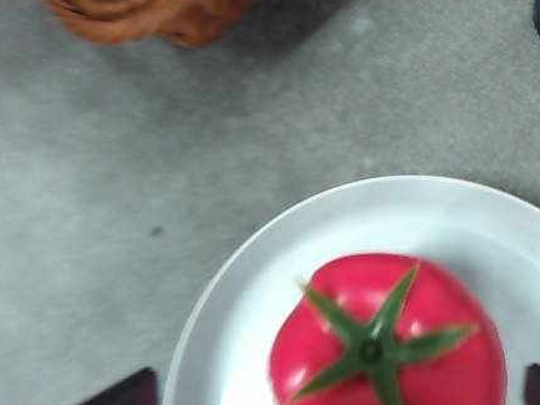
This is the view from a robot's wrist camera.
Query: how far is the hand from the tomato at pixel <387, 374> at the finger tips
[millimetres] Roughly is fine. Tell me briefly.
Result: The tomato at pixel <387, 374> sits 37 mm from the gripper's fingertips.
